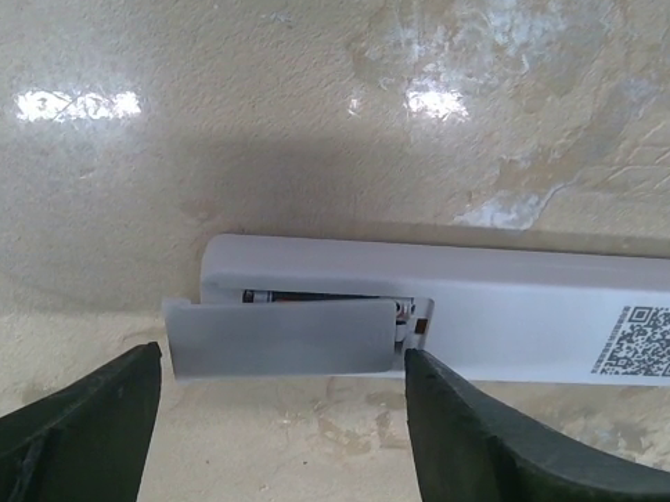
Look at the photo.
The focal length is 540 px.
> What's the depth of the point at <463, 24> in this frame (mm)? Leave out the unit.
127
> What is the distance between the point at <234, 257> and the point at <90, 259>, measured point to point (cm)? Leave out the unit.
4.7
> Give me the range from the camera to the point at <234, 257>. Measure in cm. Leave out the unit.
13.8
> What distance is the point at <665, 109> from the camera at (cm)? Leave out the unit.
14.2
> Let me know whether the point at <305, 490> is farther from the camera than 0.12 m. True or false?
true
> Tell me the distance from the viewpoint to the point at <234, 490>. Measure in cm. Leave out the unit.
21.2
